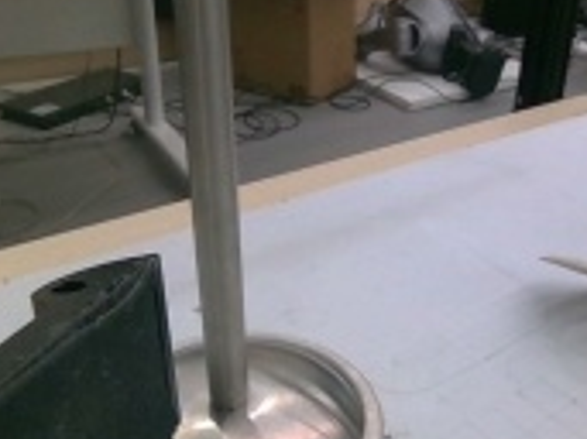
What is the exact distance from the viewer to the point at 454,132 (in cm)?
72.4

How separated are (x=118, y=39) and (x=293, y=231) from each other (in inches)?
64.28

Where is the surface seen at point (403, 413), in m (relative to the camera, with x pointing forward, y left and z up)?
(0.390, -0.058, -0.103)

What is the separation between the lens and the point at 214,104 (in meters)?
0.301

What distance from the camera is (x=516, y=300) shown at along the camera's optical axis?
1.560 ft

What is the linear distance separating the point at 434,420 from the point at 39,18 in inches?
70.94

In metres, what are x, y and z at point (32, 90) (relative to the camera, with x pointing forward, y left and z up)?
(2.510, 0.772, 0.391)

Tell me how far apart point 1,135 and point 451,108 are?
1.326 metres

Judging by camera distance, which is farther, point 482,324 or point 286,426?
point 482,324

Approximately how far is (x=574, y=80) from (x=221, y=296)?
110.50 inches

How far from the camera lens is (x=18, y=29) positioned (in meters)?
1.946

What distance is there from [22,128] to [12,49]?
1.279 ft

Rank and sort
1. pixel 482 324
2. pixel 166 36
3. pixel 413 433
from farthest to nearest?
pixel 166 36 > pixel 482 324 > pixel 413 433

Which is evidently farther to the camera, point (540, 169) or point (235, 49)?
point (235, 49)

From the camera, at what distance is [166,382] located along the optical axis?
0.307ft

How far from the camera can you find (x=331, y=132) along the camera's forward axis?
228.4 centimetres

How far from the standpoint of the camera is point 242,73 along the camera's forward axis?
2560mm

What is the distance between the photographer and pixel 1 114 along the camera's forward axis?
235.9 centimetres

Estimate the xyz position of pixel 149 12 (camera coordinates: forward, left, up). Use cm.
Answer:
(203.8, 35.1, 52.8)

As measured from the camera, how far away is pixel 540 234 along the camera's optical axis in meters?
0.550

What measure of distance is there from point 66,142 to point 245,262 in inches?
71.53

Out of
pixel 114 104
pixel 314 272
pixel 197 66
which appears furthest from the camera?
pixel 114 104
